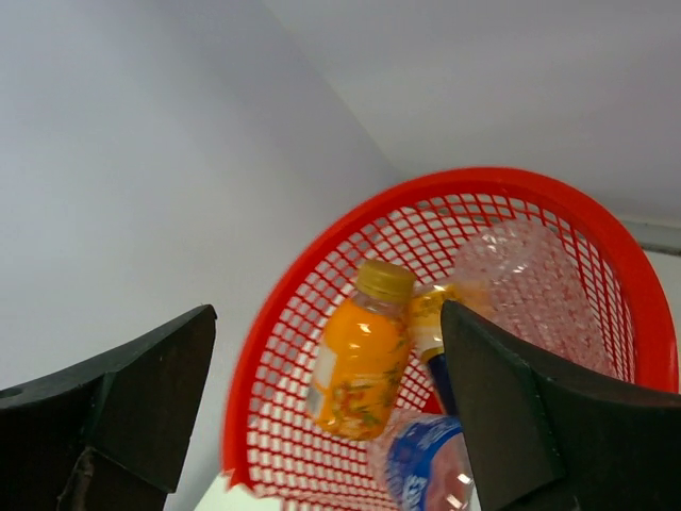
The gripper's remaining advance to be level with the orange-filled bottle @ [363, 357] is 43 millimetres.
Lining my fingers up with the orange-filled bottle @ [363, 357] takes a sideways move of 19 millimetres right.
